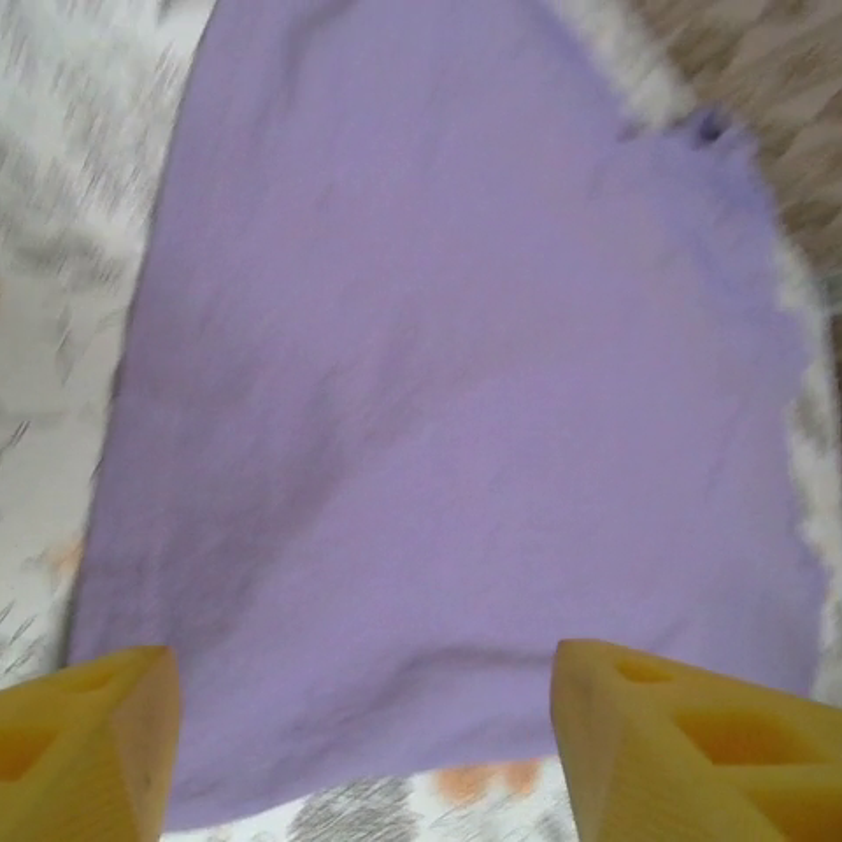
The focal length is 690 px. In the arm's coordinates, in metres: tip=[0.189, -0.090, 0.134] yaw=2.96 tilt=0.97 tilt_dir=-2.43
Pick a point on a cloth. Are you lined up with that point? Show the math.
Cloth: at (462, 367)
Spot straight below the gripper: (46, 636)
Gap right in the image ≈ 0.183 m
Gap up in the image ≈ 0.117 m
Image right, in the arm's axes = (cos(yaw), sin(yaw)) = (cos(2.96), sin(2.96)) = (-0.984, 0.181)
Image up, in the arm's axes = (-sin(yaw), cos(yaw)) = (-0.181, -0.984)
Move = gap right * image right + gap up * image up = 0.183 * (-0.984, 0.181) + 0.117 * (-0.181, -0.984) = (-0.201, -0.082) m
Goal = tip + move = (0.189, -0.090) + (-0.201, -0.082) = (-0.012, -0.172) m
Length of the move = sqrt((-0.201)^2 + (-0.082)^2) = 0.217 m
Lined up (within 0.02 m)? 0.217 >= 0.02, so no
